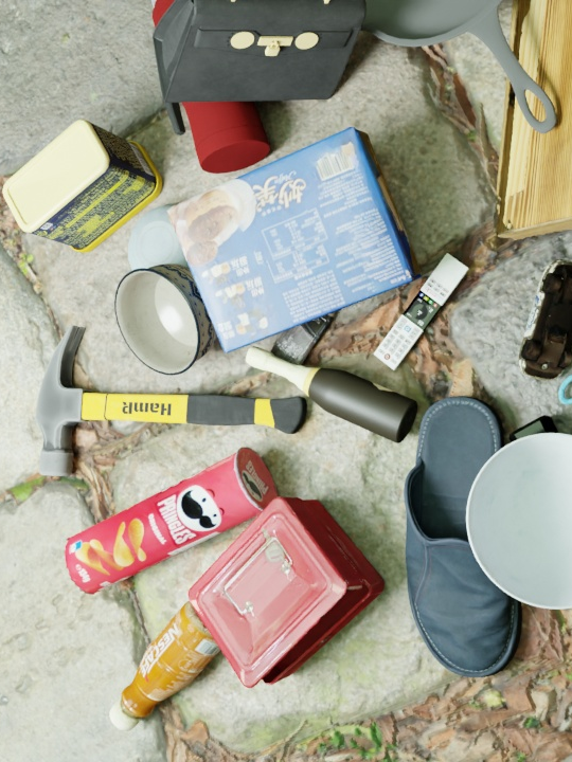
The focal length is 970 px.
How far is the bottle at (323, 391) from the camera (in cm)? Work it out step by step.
Opposite edges: (246, 351), (412, 426)
Physical size across the view ≈ 18.3 cm
Size in the image = √((412 − 246)² + (426 − 351)²) = 182 px
Depth = focal length × physical size / size in the image = 970 × 18.3 / 182 = 97.5 cm
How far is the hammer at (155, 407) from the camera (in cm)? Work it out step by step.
Opposite edges: (54, 351), (300, 427)
Physical size across the view ≈ 28.0 cm
Size in the image = √((300 − 54)² + (427 − 351)²) = 257 px
Depth = focal length × physical size / size in the image = 970 × 28.0 / 257 = 105.7 cm
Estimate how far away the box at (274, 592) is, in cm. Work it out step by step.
Opposite edges: (217, 646), (345, 531)
Physical size across the view ≈ 17.0 cm
Size in the image = √((345 − 217)² + (646 − 531)²) = 172 px
Depth = focal length × physical size / size in the image = 970 × 17.0 / 172 = 95.9 cm
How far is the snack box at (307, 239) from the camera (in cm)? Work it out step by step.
Opposite edges: (194, 279), (390, 201)
Physical size across the view ≈ 20.7 cm
Size in the image = √((390 − 194)² + (279 − 201)²) = 211 px
Depth = focal length × physical size / size in the image = 970 × 20.7 / 211 = 95.2 cm
